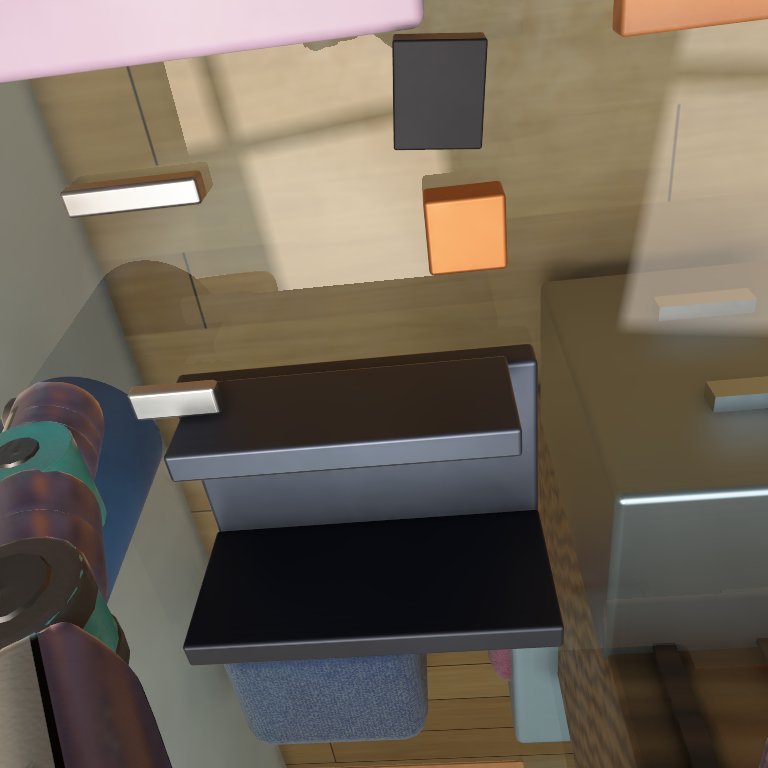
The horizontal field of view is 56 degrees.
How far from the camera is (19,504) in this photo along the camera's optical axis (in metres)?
0.09

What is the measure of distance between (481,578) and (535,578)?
0.03 m

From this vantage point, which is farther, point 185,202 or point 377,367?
point 377,367

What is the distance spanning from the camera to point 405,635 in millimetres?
330

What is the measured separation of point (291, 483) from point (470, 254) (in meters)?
0.16

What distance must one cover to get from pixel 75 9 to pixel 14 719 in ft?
0.89

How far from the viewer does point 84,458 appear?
0.11 metres

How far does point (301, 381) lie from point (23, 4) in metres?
0.18

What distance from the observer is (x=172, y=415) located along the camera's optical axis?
32.0 cm

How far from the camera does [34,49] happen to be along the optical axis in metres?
0.27

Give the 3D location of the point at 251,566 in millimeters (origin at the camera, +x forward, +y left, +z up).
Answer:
(377, 70, -96)

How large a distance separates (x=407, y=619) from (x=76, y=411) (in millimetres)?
253

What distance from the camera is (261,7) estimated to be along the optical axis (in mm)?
259

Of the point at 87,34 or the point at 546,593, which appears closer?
the point at 87,34

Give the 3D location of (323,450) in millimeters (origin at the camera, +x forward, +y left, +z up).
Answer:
(294, 25, -27)

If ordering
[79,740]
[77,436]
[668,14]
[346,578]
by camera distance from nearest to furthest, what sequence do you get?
[79,740] < [77,436] < [668,14] < [346,578]

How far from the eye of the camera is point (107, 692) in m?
0.07

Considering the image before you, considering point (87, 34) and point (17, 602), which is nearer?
point (17, 602)

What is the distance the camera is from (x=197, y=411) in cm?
31.8

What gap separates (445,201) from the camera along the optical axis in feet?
0.96

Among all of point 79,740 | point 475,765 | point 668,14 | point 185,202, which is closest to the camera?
point 79,740

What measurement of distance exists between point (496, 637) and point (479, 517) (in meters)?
0.07

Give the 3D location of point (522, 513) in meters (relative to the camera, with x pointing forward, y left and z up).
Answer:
(0.384, -0.075, -0.070)
